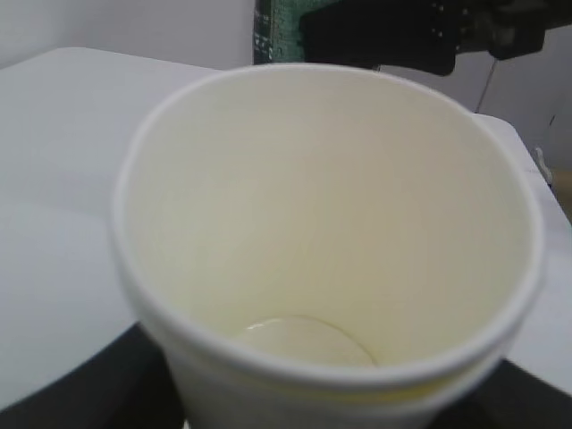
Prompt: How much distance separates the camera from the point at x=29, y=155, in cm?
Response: 32.2 cm

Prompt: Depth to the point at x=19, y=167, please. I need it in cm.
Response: 30.7 cm

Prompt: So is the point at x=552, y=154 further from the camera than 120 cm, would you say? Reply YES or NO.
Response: YES

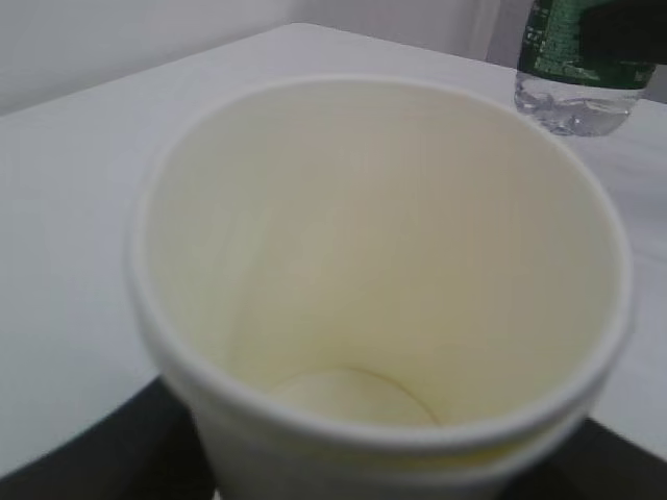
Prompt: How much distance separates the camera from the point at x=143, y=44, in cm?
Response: 42.7 cm

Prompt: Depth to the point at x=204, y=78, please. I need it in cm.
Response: 43.9 cm

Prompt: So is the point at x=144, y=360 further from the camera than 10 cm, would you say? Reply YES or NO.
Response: YES

